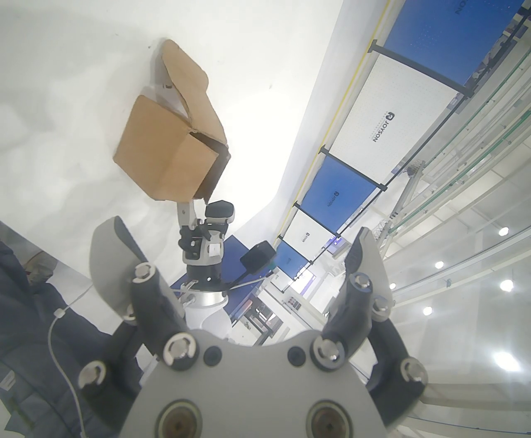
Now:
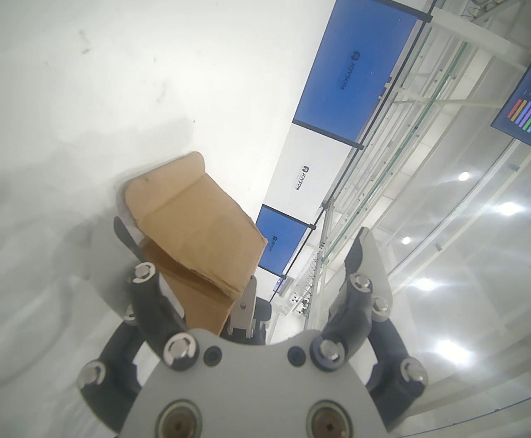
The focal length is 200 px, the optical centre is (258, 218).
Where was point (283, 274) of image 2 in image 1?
[338, 233]
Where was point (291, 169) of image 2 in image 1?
[370, 114]
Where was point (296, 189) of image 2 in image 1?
[373, 140]
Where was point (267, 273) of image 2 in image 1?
[321, 228]
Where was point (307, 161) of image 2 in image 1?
[393, 105]
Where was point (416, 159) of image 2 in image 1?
out of view
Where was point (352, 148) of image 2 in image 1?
[458, 94]
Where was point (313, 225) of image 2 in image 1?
[384, 185]
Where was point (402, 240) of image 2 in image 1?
[499, 230]
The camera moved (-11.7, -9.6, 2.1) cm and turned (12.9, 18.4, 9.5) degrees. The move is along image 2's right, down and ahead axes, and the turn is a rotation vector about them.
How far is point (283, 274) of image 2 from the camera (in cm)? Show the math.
Match in image 1: (338, 233)
Lens distortion: small
Without the rotation = (338, 233) rotated by (-12.9, -18.4, -9.5) degrees = (276, 269)
Parallax in x = 276 - 283 = -7 px, too small to triangulate
Depth ≈ 429.5 cm
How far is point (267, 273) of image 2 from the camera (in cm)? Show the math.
Match in image 1: (321, 228)
Lens distortion: small
Without the rotation = (321, 228) rotated by (-12.9, -18.4, -9.5) degrees = (260, 268)
Parallax in x = 260 - 267 = -7 px, too small to triangulate
Depth ≈ 434.7 cm
